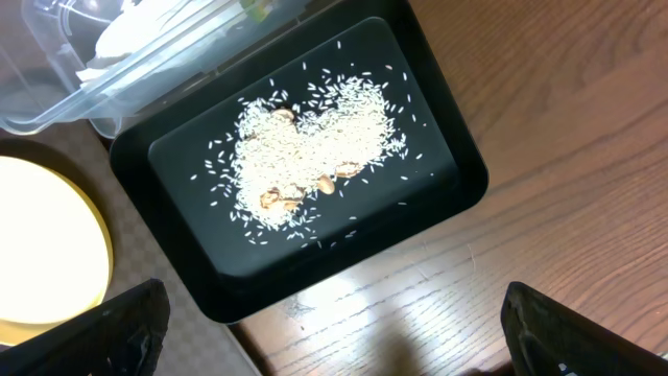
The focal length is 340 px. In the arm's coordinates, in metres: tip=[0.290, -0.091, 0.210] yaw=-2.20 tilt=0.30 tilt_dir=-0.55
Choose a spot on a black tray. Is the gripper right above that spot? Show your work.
Black tray: at (240, 275)
Where the gripper would land: (338, 193)
Error right in the image ≈ -0.095 m
Error up in the image ≈ -0.083 m
Image right, in the arm's axes = (cos(yaw), sin(yaw)) = (cos(-2.20), sin(-2.20)) = (-0.589, -0.808)
Image up, in the arm's axes = (-sin(yaw), cos(yaw)) = (0.808, -0.589)
Move = error right × image right + error up × image up = -0.095 × (-0.589, -0.808) + (-0.083) × (0.808, -0.589) = (-0.011, 0.126) m
New position = tip + move = (0.290, -0.091) + (-0.011, 0.126) = (0.279, 0.035) m
Distance to move = √((-0.011)² + 0.126²) = 0.126 m
Lined up (within 0.02 m)? 0.126 ≥ 0.02, so no
